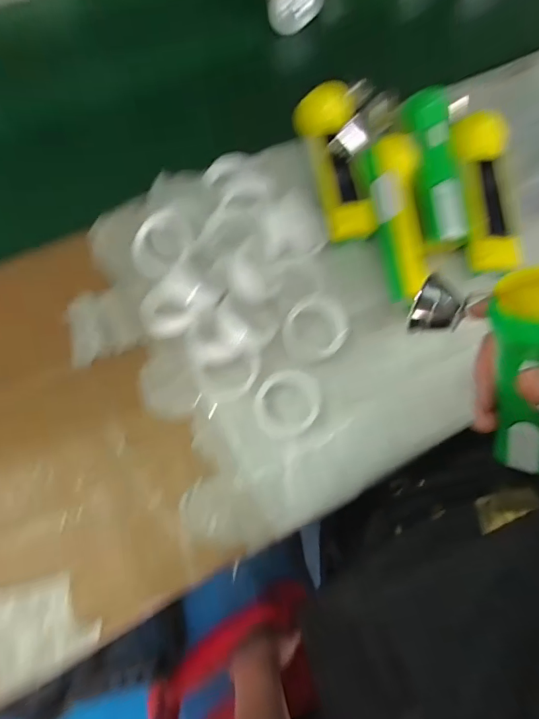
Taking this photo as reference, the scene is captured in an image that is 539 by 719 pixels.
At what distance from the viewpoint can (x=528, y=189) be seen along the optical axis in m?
0.47

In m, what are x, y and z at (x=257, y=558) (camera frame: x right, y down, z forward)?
(-0.026, 0.444, 0.933)

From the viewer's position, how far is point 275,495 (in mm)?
332

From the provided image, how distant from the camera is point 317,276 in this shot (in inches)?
15.27

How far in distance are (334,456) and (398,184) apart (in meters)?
0.26

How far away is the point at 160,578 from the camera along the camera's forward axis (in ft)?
1.02

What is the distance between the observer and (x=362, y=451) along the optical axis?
0.34 m

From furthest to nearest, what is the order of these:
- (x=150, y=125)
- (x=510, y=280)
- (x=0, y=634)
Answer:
1. (x=150, y=125)
2. (x=0, y=634)
3. (x=510, y=280)

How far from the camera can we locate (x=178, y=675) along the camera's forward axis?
787 mm

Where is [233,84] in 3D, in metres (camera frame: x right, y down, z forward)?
(-0.059, -0.454, 0.689)

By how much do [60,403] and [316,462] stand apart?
22.9 centimetres

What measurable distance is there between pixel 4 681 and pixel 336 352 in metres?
0.34

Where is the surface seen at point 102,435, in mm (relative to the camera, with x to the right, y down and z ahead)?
(-143, 65, 358)

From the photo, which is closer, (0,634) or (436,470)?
(0,634)

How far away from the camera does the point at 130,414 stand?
36.1 cm

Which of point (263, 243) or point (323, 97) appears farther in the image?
point (323, 97)

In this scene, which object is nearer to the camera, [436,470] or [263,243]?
[263,243]

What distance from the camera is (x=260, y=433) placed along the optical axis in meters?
0.34

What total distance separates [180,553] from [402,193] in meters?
0.36

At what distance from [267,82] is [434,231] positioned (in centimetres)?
47.7

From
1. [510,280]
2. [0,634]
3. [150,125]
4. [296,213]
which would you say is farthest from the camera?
[150,125]

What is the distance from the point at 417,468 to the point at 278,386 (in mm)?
178

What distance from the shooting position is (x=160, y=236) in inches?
15.46
